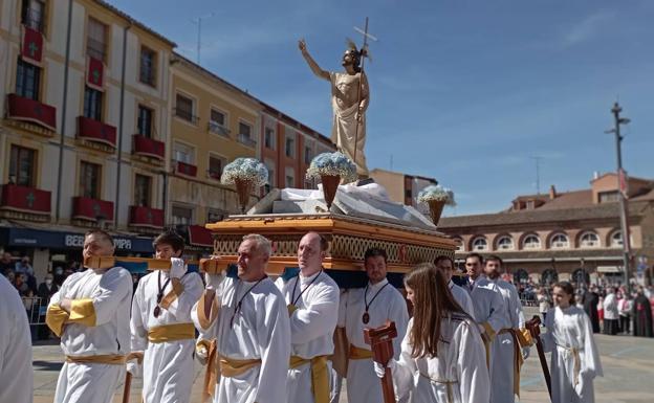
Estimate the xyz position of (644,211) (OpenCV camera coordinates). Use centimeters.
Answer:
(2159, 71, 4281)

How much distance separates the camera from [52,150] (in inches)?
767

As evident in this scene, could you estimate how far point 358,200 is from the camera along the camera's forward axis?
6316 mm

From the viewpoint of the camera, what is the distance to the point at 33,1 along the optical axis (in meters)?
19.1

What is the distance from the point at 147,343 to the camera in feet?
19.1

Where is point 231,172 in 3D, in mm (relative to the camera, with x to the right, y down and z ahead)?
(-954, -292, 6250)

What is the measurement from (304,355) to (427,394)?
3.26ft

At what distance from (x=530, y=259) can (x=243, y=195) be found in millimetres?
40978

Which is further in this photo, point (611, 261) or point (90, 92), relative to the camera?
point (611, 261)

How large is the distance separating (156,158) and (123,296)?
19.0 metres

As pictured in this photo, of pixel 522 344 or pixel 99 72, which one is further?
pixel 99 72

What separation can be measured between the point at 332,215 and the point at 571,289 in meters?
3.37

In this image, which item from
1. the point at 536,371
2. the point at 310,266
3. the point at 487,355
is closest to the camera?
the point at 310,266

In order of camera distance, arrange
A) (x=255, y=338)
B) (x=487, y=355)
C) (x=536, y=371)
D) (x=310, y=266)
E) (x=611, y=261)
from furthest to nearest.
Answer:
(x=611, y=261) > (x=536, y=371) > (x=487, y=355) > (x=310, y=266) > (x=255, y=338)

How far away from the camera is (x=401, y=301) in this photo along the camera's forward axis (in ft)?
16.8

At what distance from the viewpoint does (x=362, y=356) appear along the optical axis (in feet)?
16.6

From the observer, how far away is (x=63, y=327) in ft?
16.6

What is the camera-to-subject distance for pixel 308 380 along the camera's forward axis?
14.4ft

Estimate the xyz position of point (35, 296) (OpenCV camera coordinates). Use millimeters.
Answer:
(-6472, 2115, 13938)

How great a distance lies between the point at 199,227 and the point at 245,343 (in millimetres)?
21377

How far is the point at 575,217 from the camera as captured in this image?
144 ft

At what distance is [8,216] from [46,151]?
2496 mm

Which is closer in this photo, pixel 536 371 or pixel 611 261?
pixel 536 371
